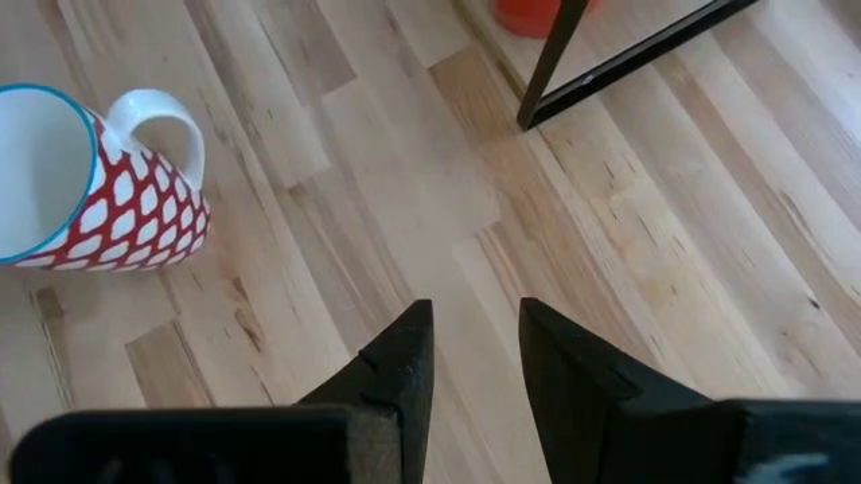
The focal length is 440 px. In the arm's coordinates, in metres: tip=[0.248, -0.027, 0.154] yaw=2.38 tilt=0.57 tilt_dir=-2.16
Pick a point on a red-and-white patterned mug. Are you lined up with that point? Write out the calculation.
Red-and-white patterned mug: at (105, 210)
Spot straight below the gripper: (485, 326)
Error right in the image ≈ -0.172 m
Error up in the image ≈ 0.051 m
Image right, in the arm's axes = (cos(yaw), sin(yaw)) = (cos(2.38), sin(2.38)) = (-0.724, 0.690)
Image up, in the arm's axes = (-sin(yaw), cos(yaw)) = (-0.690, -0.724)
Move = error right × image right + error up × image up = -0.172 × (-0.724, 0.690) + 0.051 × (-0.690, -0.724) = (0.089, -0.156) m
New position = tip + move = (0.248, -0.027) + (0.089, -0.156) = (0.337, -0.183) m
Distance to move = √(0.089² + (-0.156)²) = 0.180 m
Lined up (within 0.02 m)? 0.180 ≥ 0.02, so no
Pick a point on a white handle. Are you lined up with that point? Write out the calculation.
White handle: at (144, 105)
Spot straight below the gripper: (485, 326)
Error right in the image ≈ -0.160 m
Error up in the image ≈ 0.103 m
Image right, in the arm's axes = (cos(yaw), sin(yaw)) = (cos(2.38), sin(2.38)) = (-0.724, 0.690)
Image up, in the arm's axes = (-sin(yaw), cos(yaw)) = (-0.690, -0.724)
Move = error right × image right + error up × image up = -0.160 × (-0.724, 0.690) + 0.103 × (-0.690, -0.724) = (0.045, -0.185) m
New position = tip + move = (0.248, -0.027) + (0.045, -0.185) = (0.293, -0.212) m
Distance to move = √(0.045² + (-0.185)²) = 0.190 m
Lined up (within 0.02 m)? 0.190 ≥ 0.02, so no
